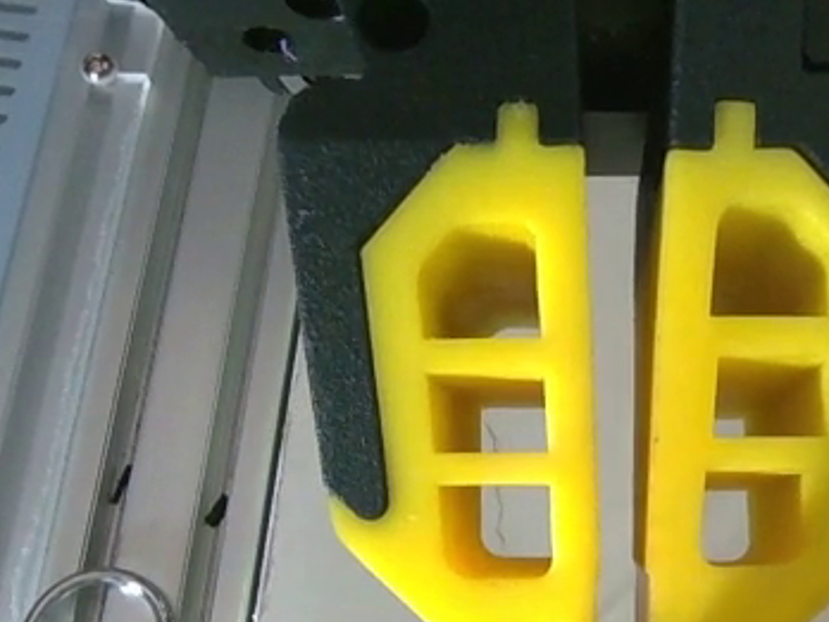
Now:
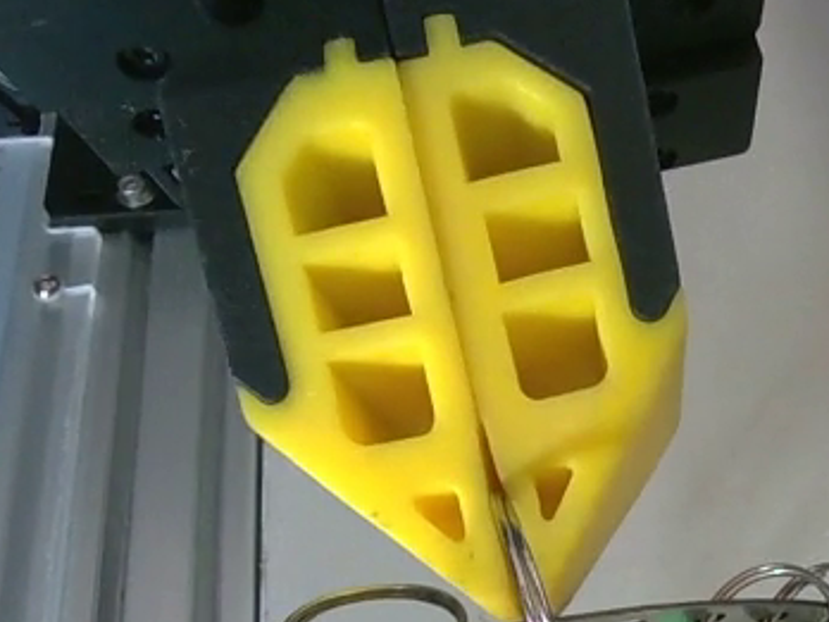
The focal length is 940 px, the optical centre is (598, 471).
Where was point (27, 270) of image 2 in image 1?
[78, 44]
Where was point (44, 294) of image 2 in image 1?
[93, 76]
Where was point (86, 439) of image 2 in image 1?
[121, 252]
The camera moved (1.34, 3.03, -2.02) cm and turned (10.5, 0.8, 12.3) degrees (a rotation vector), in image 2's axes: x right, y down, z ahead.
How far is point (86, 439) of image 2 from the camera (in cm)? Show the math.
In image 1: (121, 252)
Lens distortion: small
Without the rotation = (121, 252) rotated by (-10.5, -0.8, -12.3) degrees = (95, 532)
Shift in y = 532 − 439 = 93 px
Pixels from centre = 532 − 471 = 61 px
Depth = (focal length × move down − pixels from centre × move ahead) ÷ shift = (940 × 3.03 − 61 × (-2.02)) ÷ 93 = (2848.2 − (-123.22)) ÷ 93 = 2971.42 ÷ 93 = 32.0 cm
